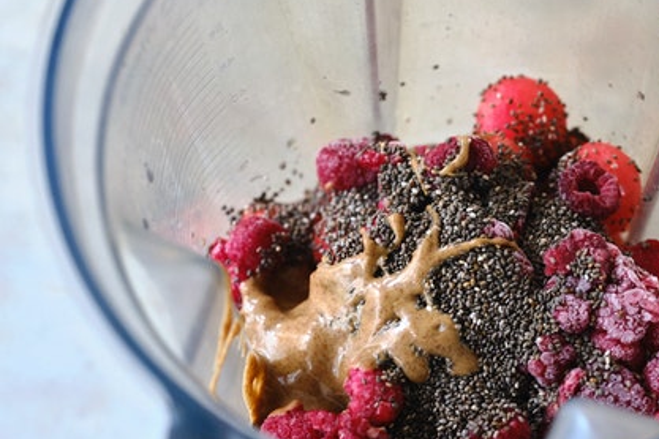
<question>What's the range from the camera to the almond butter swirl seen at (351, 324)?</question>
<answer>43.4 centimeters</answer>
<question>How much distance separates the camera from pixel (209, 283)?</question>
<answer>41.0 centimeters</answer>
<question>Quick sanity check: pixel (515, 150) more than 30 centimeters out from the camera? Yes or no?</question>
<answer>yes</answer>
